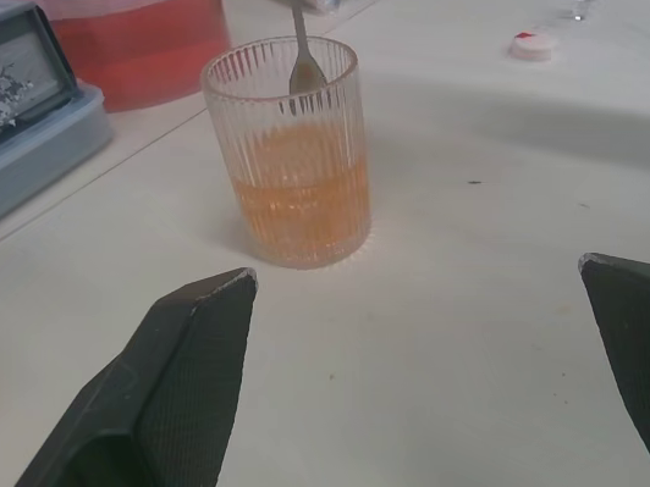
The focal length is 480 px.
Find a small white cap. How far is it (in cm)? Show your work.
Pixel: (528, 46)
Edges: (511, 44), (554, 48)
Size in pixels = √((554 − 511)² + (48 − 44)²) = 43 px
Real size ≈ 3.5 cm
Depth = focal length × real size / size in pixels = 480 × 3.5 / 43 = 39.1 cm
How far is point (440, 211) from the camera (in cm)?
26.6
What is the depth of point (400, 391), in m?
0.184
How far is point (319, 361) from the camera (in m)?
0.198
